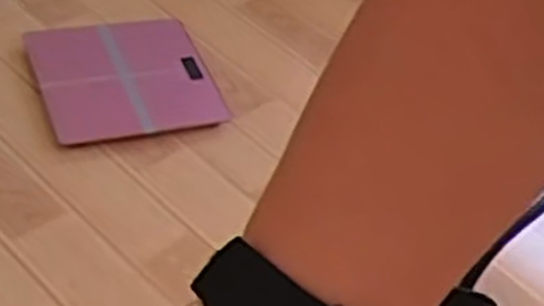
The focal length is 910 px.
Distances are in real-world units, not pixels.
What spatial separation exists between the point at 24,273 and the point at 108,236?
11.8cm

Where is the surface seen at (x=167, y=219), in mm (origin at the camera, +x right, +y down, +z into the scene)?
(-140, 90, 1217)

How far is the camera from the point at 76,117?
135.0 cm

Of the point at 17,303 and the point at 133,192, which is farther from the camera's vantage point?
the point at 133,192

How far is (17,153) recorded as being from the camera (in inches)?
48.19

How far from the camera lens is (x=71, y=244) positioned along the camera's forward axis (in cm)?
111.5

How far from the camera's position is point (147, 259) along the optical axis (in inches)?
45.55

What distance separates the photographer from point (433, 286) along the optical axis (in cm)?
26.9

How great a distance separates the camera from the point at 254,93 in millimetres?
1432

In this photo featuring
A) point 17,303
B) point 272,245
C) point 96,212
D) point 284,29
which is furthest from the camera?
point 284,29

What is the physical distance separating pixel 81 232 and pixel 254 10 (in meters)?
0.589

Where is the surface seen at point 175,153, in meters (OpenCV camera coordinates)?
(-0.134, 0.000, 1.263)

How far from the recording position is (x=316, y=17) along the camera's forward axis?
63.90 inches

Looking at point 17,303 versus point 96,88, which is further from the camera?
point 96,88

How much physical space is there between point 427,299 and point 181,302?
2.788 feet

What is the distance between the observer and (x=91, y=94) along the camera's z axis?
4.362 feet

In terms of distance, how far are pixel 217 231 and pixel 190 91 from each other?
0.868 ft

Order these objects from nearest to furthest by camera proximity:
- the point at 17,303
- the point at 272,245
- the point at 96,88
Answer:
the point at 272,245, the point at 17,303, the point at 96,88

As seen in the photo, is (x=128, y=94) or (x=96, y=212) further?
(x=128, y=94)

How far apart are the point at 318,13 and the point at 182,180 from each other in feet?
1.675

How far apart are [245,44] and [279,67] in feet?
0.260

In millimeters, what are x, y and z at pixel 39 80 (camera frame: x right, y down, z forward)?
(-352, -109, 1356)

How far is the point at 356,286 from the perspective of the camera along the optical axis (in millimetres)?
258
